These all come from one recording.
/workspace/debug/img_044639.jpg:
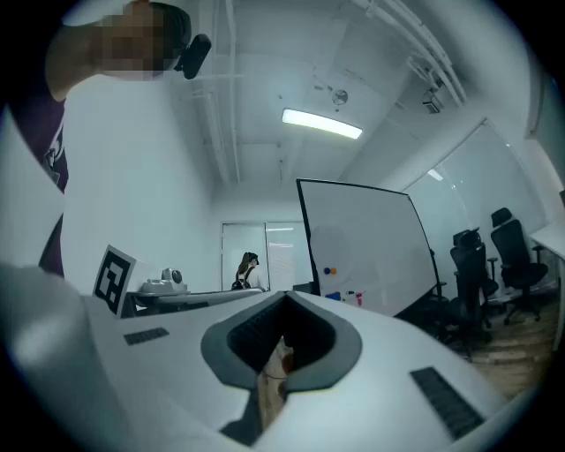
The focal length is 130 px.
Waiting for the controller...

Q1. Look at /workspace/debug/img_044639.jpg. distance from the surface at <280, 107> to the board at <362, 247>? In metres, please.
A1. 2.38 m

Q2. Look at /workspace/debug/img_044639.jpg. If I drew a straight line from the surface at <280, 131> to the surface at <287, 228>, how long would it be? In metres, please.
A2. 1.98 m

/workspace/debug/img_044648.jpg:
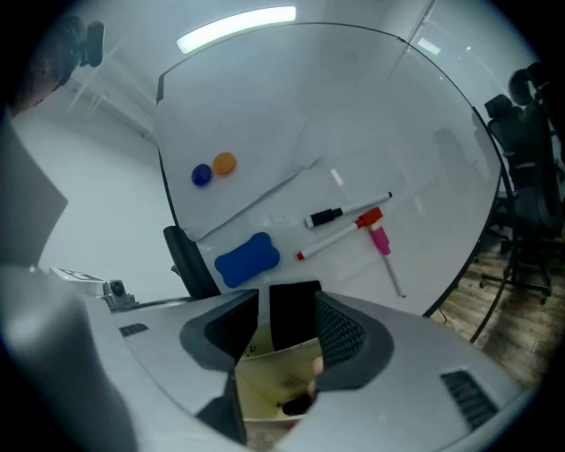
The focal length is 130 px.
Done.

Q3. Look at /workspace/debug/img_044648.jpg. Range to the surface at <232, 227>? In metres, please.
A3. 0.15 m

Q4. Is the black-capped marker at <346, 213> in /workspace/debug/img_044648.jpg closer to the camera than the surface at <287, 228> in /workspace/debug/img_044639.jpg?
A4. yep

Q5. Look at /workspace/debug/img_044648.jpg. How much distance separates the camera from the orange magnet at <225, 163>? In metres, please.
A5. 0.15 m

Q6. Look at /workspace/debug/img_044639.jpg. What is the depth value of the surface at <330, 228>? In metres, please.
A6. 0.68 m

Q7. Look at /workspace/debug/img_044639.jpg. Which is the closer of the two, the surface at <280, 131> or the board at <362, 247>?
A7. the board at <362, 247>

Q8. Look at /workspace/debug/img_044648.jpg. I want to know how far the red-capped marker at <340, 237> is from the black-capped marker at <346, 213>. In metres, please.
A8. 0.03 m

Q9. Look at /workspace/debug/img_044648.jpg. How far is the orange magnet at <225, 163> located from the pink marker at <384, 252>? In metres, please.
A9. 0.22 m

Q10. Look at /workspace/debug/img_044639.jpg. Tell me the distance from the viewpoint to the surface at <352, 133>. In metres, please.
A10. 1.60 m

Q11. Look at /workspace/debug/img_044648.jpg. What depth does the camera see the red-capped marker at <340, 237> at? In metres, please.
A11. 0.14 m

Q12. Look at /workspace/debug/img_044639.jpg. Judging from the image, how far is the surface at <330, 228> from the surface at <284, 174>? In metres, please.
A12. 2.79 m

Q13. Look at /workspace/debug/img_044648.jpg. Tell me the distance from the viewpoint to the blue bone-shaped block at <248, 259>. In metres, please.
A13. 0.14 m

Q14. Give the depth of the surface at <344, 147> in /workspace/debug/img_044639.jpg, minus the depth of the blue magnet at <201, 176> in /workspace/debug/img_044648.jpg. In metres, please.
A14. 2.48 m

